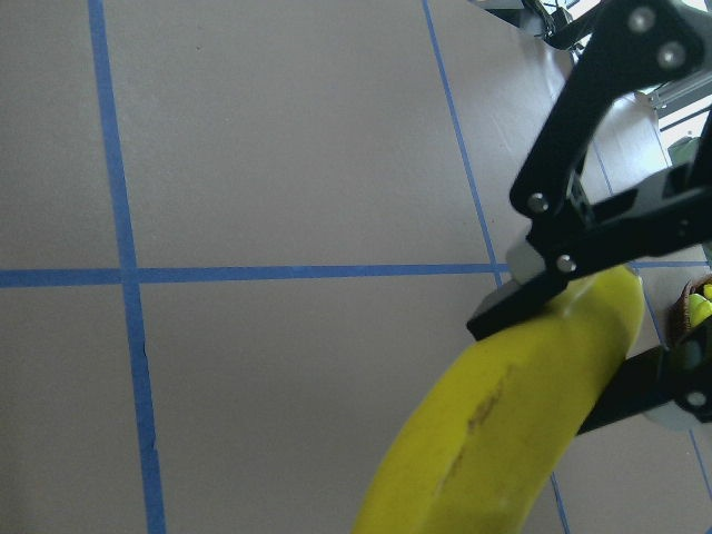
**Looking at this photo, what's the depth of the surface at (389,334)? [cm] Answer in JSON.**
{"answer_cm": 44.5}

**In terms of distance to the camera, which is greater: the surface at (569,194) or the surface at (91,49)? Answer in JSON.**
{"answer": "surface at (91,49)"}

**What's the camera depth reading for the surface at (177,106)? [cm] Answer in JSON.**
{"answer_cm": 37.7}

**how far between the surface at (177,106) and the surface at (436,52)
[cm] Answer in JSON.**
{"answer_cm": 38.0}

